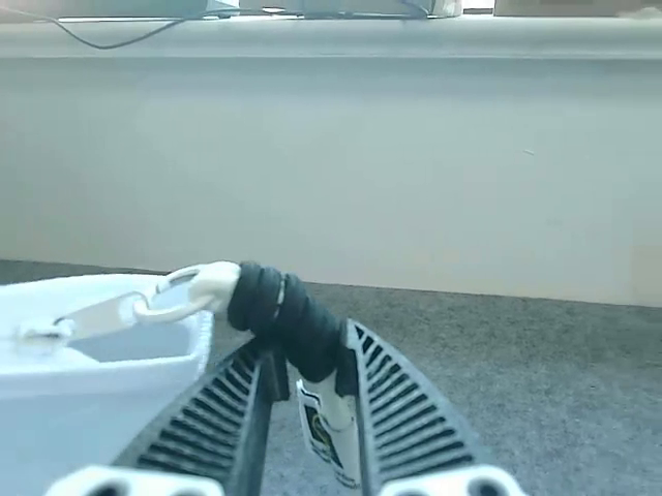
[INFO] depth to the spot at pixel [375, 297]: 53.5 cm
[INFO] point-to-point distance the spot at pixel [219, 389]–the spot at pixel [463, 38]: 39.2 cm
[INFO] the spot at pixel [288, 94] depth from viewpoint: 46.8 cm
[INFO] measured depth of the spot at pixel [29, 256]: 58.5 cm
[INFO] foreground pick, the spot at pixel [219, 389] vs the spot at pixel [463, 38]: the spot at pixel [219, 389]
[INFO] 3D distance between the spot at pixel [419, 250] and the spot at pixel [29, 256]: 48.2 cm
